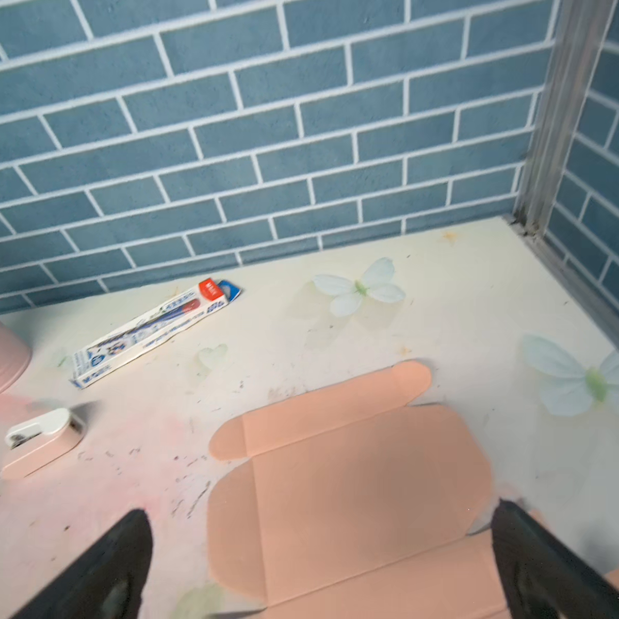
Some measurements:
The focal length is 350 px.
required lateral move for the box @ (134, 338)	left
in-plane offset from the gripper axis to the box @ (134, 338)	21.1 cm to the left and 11.3 cm down
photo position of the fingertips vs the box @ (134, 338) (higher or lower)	lower
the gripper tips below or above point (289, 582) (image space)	above
